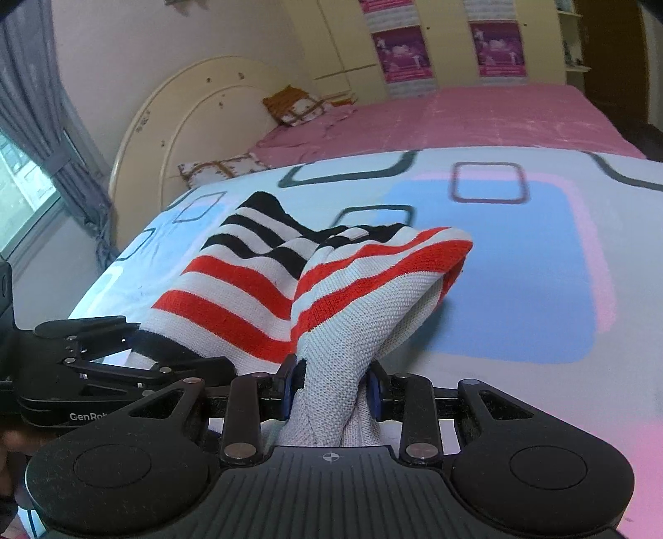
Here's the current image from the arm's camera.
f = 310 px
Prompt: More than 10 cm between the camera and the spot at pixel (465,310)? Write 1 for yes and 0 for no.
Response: 1

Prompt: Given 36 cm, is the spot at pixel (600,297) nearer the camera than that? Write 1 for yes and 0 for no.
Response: 1

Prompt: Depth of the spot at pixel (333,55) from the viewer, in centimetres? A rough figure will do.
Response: ~197 cm

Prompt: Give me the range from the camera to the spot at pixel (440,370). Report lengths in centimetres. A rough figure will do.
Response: ~23 cm

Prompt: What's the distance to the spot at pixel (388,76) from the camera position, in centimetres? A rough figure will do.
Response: ~201 cm

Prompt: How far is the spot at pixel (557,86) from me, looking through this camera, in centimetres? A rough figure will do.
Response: ~120 cm

